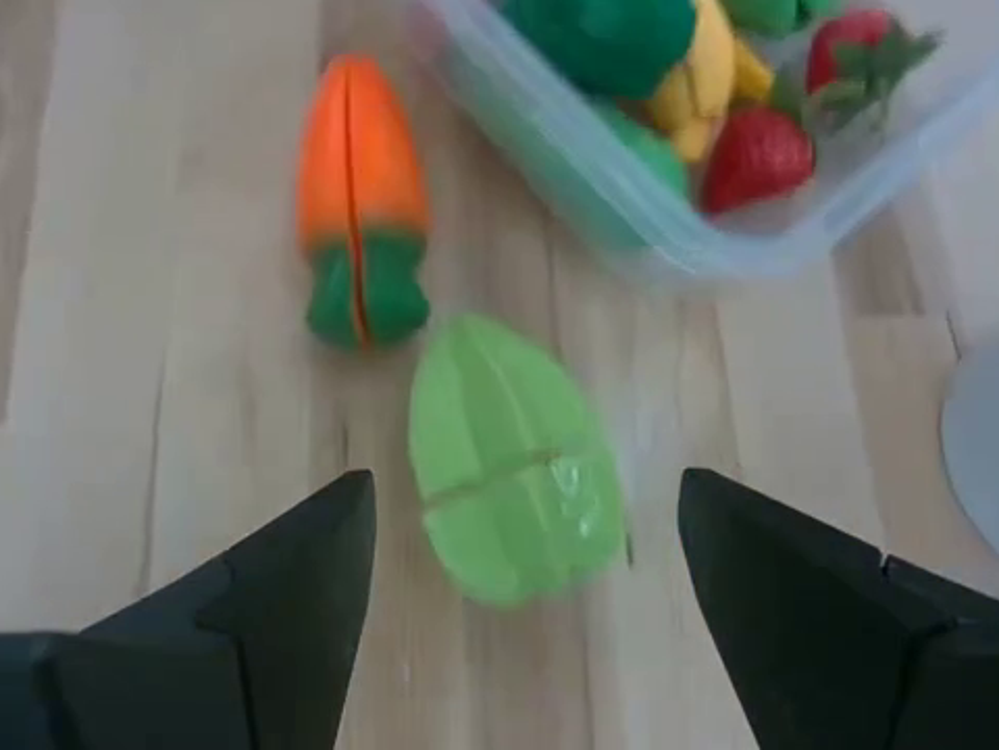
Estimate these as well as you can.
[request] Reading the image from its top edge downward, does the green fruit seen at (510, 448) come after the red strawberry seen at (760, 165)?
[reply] Yes.
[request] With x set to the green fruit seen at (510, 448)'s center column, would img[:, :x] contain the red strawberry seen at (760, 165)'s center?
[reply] No.
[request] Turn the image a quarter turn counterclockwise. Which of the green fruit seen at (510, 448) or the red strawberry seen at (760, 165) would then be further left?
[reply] The red strawberry.
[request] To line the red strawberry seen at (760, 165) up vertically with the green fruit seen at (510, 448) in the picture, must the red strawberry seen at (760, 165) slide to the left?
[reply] Yes.
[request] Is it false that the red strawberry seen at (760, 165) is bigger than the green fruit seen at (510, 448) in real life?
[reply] Yes.
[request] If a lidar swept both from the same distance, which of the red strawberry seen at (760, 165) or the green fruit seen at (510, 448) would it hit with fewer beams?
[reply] The red strawberry.
